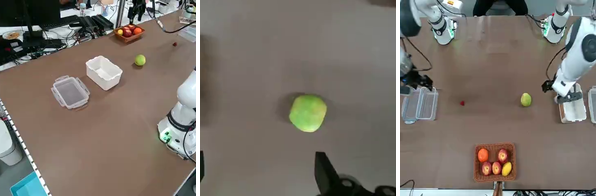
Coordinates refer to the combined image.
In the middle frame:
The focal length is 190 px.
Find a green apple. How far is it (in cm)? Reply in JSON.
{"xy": [308, 112], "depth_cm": 39.2}
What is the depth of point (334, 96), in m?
0.45
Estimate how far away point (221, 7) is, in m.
0.41
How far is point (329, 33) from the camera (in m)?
0.42
